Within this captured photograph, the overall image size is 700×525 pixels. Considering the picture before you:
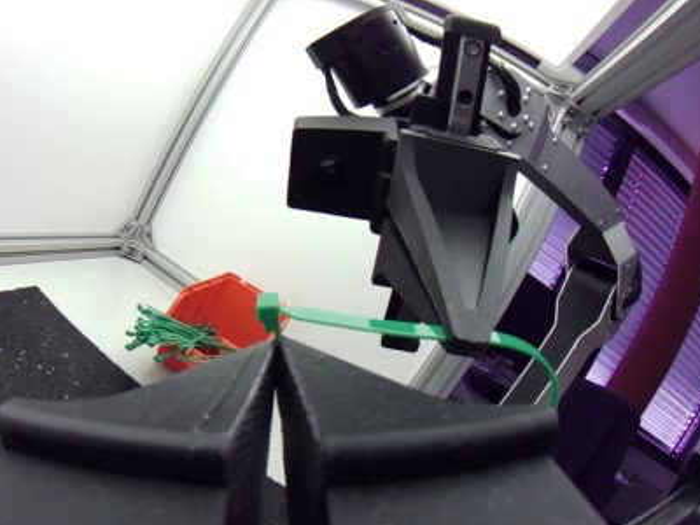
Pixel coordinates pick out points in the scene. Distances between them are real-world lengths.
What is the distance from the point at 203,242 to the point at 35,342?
0.482 meters

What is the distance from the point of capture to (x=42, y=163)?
48.3cm

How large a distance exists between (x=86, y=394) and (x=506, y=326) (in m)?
1.731

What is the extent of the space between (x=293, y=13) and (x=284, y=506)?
0.927 m

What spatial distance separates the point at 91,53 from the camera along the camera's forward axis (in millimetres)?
459

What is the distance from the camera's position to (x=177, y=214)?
819mm

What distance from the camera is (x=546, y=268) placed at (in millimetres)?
2319

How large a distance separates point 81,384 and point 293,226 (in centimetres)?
52.0

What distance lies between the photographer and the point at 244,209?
0.804m

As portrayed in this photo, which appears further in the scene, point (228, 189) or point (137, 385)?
point (228, 189)

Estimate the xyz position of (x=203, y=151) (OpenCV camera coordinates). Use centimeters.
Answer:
(-31.6, -24.5, 80.4)

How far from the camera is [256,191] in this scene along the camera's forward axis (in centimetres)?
79.9

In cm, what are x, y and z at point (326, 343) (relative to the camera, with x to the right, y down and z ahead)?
(-4.6, 16.7, 80.6)

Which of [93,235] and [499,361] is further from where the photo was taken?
[499,361]

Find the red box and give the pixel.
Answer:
(214, 301)

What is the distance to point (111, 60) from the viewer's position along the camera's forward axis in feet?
1.655

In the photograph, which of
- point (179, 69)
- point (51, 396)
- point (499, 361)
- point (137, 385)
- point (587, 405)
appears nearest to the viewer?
point (51, 396)

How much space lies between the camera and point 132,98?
0.604 m
